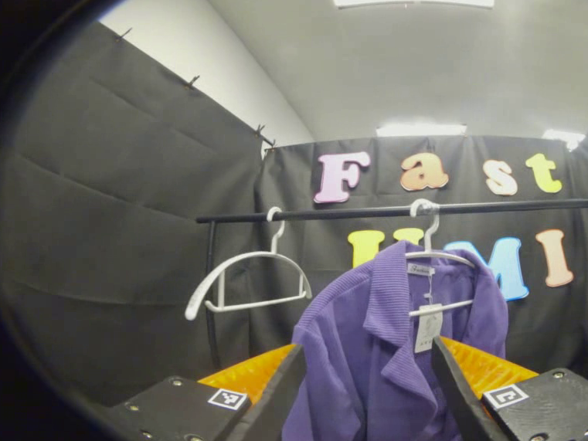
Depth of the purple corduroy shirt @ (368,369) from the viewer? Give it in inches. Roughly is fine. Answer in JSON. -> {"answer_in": 10}
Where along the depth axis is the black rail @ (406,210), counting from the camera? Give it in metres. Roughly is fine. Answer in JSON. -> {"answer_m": 0.35}
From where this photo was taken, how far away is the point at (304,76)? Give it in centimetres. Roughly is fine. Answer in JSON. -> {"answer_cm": 190}
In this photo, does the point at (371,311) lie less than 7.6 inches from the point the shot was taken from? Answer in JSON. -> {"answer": false}
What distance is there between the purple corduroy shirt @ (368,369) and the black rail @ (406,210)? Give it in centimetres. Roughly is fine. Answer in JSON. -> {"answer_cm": 27}
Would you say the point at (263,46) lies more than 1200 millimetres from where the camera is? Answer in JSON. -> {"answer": true}
